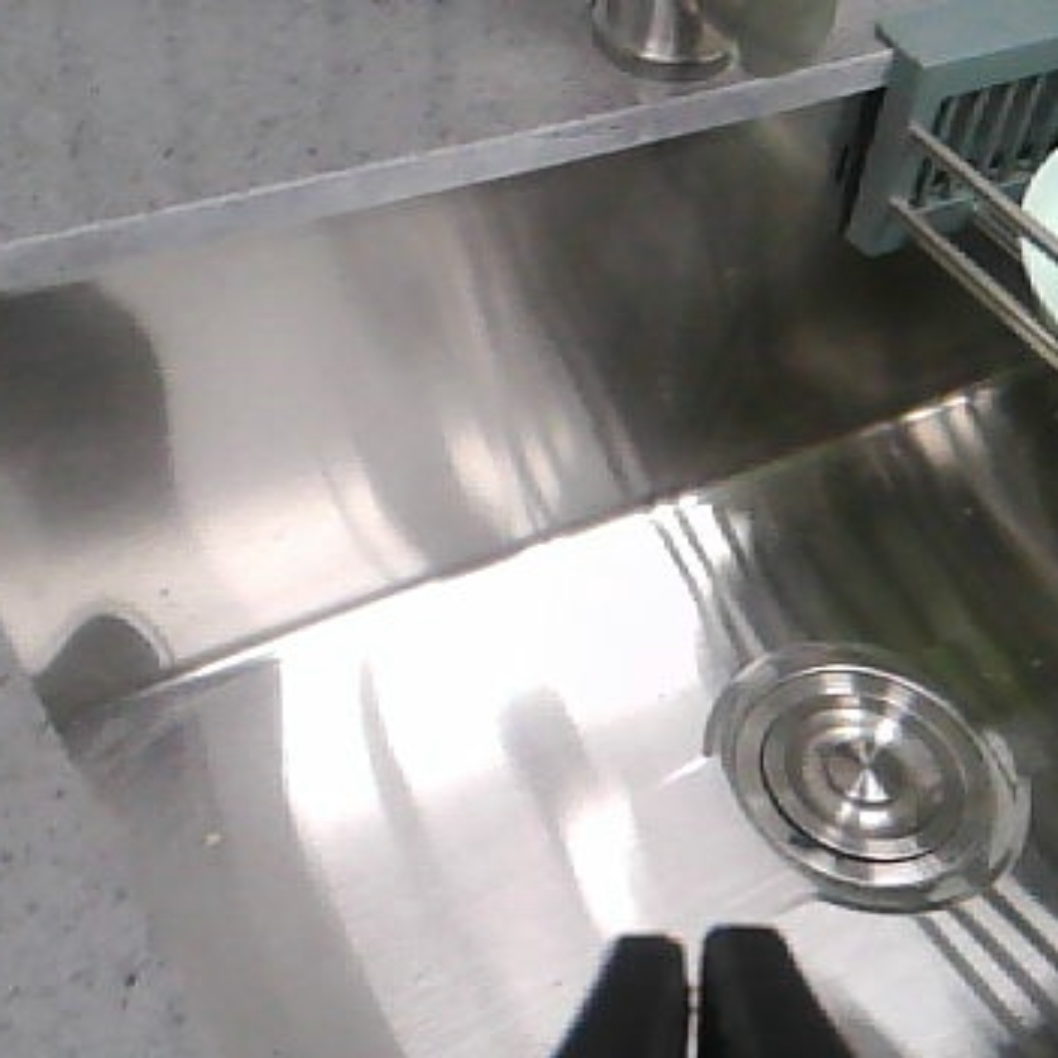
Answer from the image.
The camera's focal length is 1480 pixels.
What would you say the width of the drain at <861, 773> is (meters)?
0.136 m
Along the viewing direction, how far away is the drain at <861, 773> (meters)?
0.621 m
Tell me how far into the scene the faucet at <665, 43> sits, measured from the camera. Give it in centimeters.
54.1 cm
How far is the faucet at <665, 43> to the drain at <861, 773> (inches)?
11.6 in
